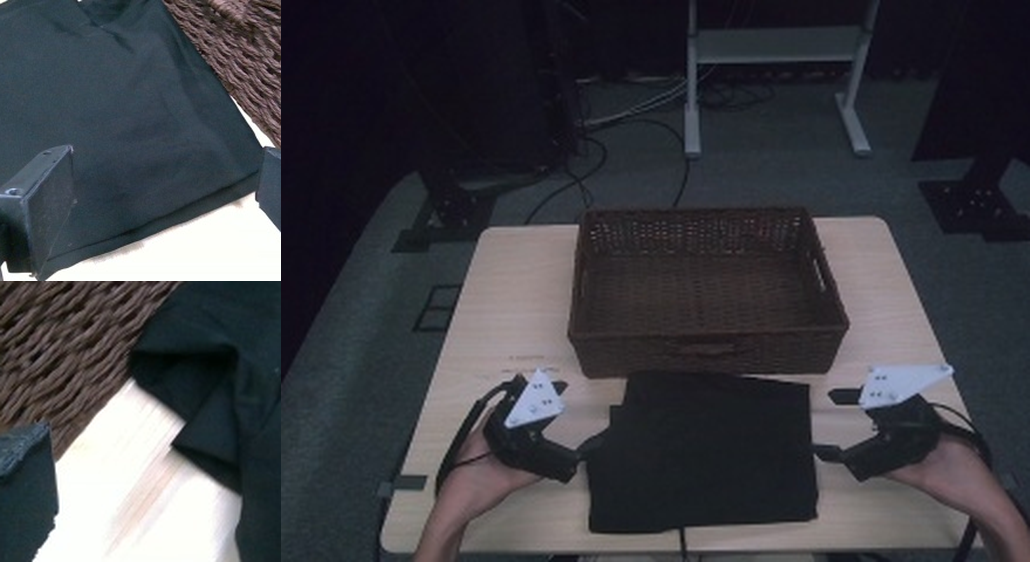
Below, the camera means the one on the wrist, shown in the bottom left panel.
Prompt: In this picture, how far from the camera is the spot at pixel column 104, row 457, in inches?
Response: 8.7 in

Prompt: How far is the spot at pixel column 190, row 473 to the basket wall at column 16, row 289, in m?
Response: 0.111 m

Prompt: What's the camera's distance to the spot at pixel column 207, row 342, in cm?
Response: 19.8 cm

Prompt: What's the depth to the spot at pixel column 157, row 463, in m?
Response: 0.212 m

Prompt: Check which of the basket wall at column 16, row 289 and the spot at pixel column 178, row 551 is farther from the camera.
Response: The spot at pixel column 178, row 551

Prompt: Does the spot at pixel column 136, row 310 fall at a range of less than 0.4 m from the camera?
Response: Yes

